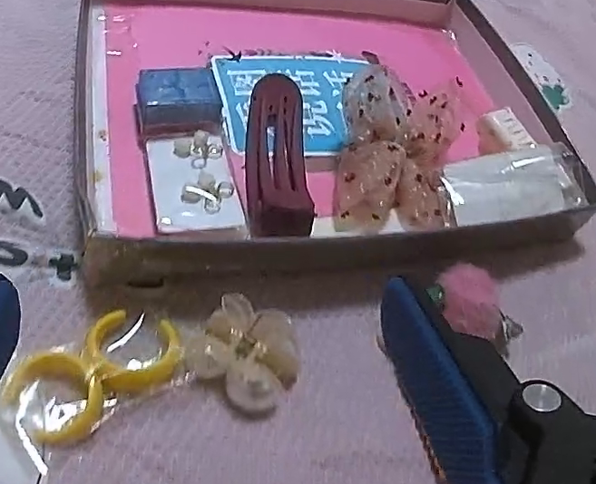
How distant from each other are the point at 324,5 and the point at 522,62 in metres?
0.184

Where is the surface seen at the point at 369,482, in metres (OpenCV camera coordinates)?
(0.033, 0.102, 0.219)

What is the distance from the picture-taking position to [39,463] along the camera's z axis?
0.181 meters

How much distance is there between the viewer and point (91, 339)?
210mm

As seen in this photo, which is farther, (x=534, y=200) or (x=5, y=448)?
(x=534, y=200)

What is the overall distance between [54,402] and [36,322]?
3.8 cm

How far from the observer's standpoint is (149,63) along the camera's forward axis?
0.319 m

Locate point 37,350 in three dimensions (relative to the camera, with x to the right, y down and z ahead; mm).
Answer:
(-104, 48, 209)

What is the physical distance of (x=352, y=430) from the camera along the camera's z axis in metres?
0.232

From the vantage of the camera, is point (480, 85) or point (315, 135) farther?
point (480, 85)

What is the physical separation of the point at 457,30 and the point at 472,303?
274mm

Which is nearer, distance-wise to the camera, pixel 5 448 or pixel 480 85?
pixel 5 448

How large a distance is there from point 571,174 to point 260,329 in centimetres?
24.2

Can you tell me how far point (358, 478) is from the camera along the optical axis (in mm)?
219

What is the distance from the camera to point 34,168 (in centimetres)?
25.0

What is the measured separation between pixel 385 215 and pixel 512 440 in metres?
0.218

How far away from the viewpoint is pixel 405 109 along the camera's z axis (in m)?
0.311

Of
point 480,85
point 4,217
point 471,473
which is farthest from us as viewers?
point 480,85

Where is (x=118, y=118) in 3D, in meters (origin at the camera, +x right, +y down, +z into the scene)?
(-0.098, -0.067, 0.289)

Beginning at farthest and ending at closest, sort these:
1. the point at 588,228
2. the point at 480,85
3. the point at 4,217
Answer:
the point at 480,85 > the point at 588,228 > the point at 4,217

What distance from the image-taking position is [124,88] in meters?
0.301

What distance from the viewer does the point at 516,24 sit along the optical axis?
477mm

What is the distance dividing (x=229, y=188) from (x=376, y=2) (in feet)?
0.787
